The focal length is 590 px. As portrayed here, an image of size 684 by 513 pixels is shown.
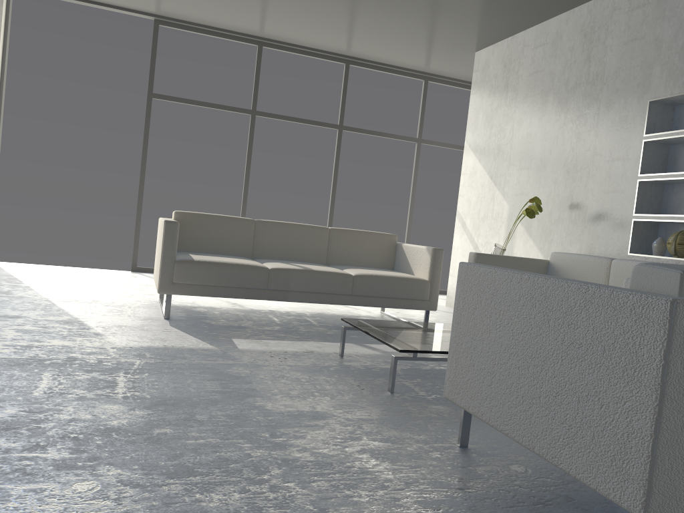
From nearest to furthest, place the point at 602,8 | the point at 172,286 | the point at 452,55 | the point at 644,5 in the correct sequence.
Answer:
the point at 172,286
the point at 644,5
the point at 602,8
the point at 452,55

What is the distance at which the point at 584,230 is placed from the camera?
165 inches

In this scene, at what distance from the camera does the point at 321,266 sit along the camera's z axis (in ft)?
13.5

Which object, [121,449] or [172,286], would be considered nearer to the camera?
[121,449]

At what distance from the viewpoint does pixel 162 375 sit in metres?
2.36

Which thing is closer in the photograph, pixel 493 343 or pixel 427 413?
pixel 493 343

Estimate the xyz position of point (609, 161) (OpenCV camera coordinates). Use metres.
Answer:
(1.81, -0.64, 4.01)

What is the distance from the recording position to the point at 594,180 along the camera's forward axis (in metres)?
4.13

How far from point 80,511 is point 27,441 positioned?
1.43ft

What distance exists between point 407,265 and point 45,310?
2.44 meters

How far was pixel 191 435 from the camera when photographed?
5.75ft

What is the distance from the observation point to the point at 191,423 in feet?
6.09

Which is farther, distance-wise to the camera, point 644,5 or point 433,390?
point 644,5

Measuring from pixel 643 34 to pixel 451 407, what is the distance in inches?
116

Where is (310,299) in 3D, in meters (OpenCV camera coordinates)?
(-0.20, 0.28, 3.83)

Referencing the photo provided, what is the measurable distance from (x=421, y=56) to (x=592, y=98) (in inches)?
90.8

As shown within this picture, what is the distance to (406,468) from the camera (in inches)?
66.3

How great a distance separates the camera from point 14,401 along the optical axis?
1875 mm

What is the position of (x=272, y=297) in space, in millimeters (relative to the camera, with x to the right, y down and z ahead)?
(-437, 260, 3747)

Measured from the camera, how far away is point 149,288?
4.83m

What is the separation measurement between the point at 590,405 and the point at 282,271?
262 centimetres

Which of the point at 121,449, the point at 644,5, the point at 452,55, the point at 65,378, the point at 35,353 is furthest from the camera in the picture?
the point at 452,55

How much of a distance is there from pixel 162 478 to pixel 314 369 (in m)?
1.31
